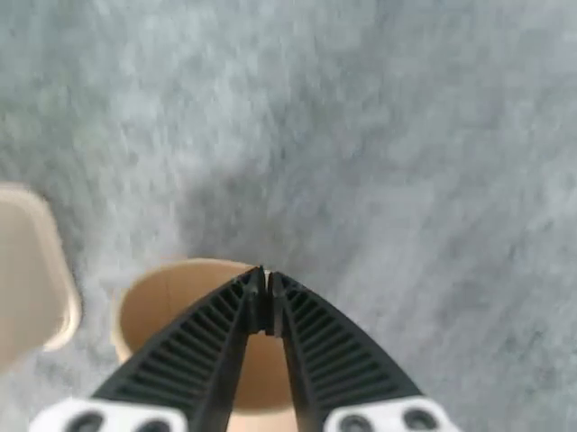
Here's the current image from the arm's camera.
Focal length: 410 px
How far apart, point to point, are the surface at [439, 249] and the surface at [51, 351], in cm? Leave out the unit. 17.2
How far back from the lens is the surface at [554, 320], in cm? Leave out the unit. 15.9
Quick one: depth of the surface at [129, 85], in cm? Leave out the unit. 16.2
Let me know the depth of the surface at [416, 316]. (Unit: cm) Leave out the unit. 16.3
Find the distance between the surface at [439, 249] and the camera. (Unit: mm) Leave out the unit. 158
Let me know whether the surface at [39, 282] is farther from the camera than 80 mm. yes
